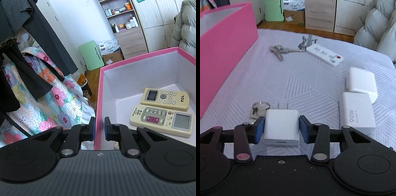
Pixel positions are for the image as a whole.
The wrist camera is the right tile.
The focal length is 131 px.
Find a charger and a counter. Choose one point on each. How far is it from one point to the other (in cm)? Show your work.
Charger: pixel (281, 128), depth ≈ 12.3 cm
Counter: pixel (300, 87), depth ≈ 22.4 cm
Gap in the image plane ≈ 5.3 cm
Depth gap = 22.4 - 12.3 = 10.1 cm
Total distance = √(gap in the image plane² + depth gap²) = √(5.3² + 10.1²) = 11.4 cm
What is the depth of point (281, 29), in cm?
196.7
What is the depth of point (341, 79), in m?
0.23
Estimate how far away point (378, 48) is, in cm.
52.8
